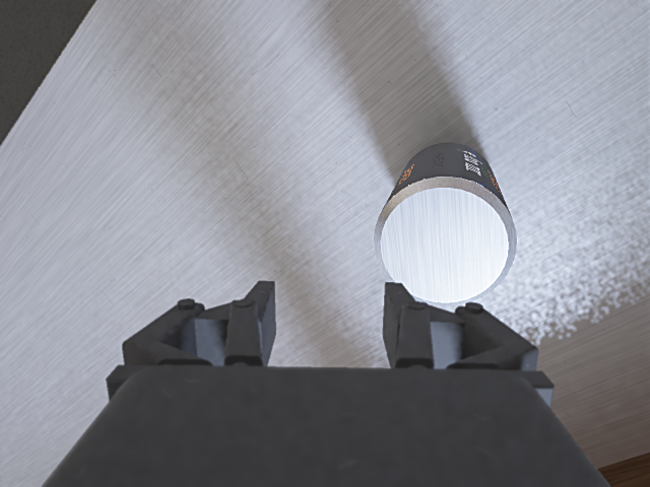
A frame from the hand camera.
What distance separates the can seen at (x=446, y=227) from the camera?
Answer:
7.8 inches
What distance separates the spot at pixel (x=522, y=1) from the camera?
Answer:
10.3 inches
What distance separates the spot at pixel (x=78, y=343) from the camera?
Answer:
18.8 inches
